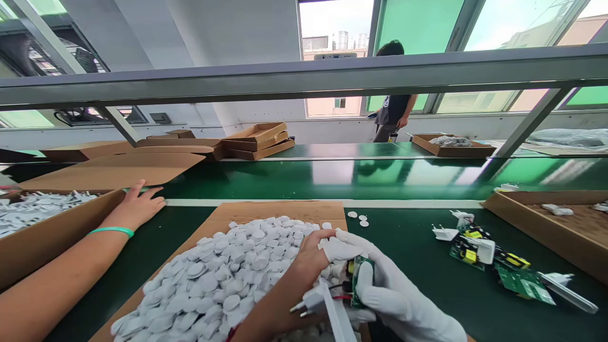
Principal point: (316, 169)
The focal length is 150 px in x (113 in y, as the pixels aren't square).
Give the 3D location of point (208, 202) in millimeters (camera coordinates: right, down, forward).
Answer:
(-364, 147, 503)

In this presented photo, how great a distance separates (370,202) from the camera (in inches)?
17.81

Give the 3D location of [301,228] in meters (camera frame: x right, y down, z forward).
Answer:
(-0.032, 0.173, 0.330)

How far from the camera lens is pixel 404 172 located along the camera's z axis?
10.554ft

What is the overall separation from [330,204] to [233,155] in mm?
865

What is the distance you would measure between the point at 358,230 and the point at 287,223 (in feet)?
0.592

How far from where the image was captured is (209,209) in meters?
0.483

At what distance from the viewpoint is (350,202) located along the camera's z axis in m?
0.455

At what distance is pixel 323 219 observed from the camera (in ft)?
1.332

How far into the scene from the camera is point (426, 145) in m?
0.950

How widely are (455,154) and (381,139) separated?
2.486 feet

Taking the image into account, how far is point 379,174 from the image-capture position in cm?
279.9

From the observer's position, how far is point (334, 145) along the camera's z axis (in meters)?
1.294

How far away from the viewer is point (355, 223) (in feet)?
1.287

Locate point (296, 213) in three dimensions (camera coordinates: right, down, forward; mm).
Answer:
(-56, 169, 424)
